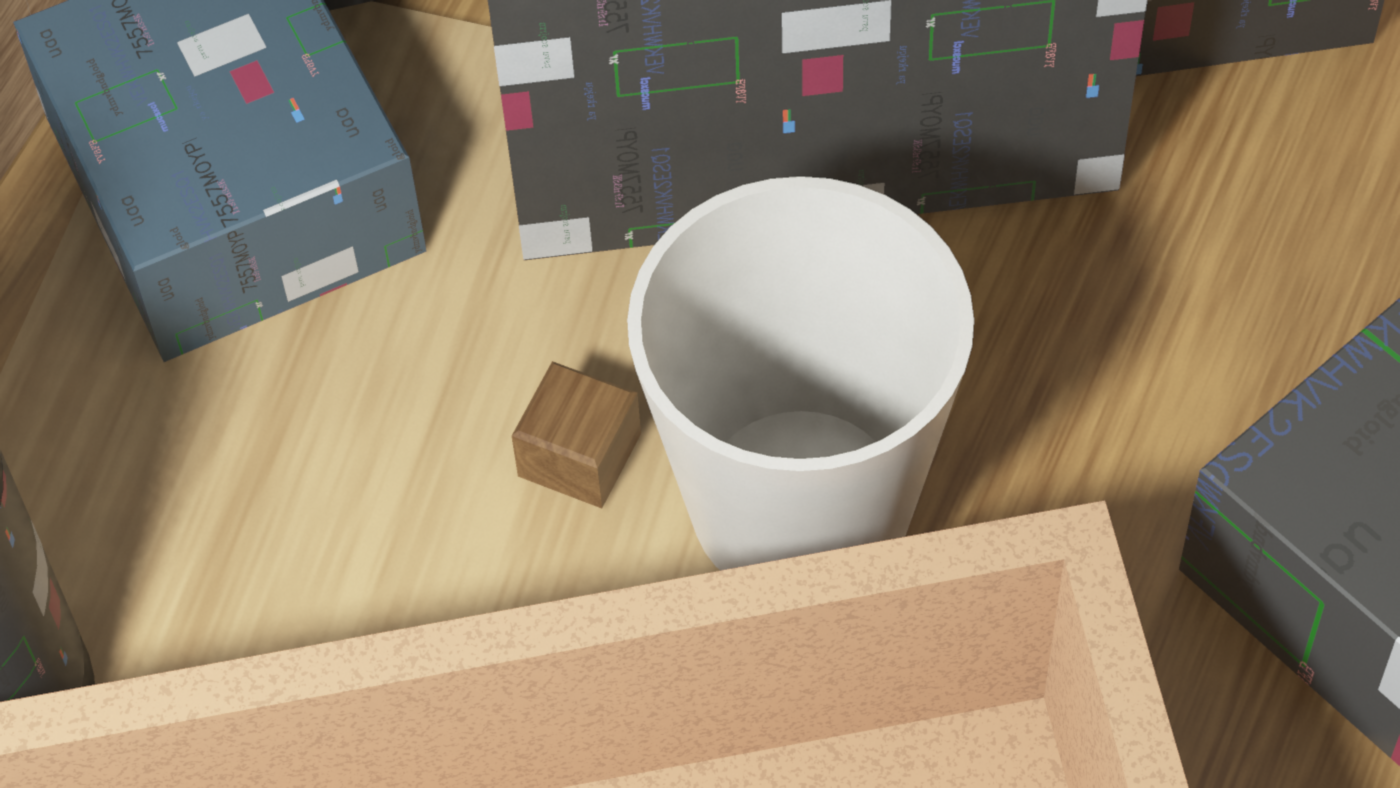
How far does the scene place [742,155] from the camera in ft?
2.702

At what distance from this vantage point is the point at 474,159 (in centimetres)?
87.1

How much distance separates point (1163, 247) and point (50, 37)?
0.966ft

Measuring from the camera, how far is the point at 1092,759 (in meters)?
0.732

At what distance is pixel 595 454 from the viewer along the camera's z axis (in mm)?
796

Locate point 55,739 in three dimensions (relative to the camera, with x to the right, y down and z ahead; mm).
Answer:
(-140, 75, 707)

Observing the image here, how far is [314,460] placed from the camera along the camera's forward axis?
2.706 ft

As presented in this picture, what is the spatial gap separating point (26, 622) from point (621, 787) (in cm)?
14.7

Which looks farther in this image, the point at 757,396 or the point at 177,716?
the point at 757,396

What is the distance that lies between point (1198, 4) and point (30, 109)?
1239 millimetres

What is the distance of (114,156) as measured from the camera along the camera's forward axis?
2.688ft

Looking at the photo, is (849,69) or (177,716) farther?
(849,69)

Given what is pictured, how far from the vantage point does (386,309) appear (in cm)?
84.7

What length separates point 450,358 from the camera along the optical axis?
839 mm

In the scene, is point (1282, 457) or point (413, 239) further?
point (413, 239)

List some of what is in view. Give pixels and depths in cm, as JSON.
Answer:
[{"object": "cup", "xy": [799, 364], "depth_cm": 80.9}, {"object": "box", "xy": [223, 155], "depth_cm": 81.8}]

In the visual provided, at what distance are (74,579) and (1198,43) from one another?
327 mm

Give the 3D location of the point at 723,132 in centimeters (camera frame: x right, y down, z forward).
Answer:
(0.6, -6.5, 81.4)
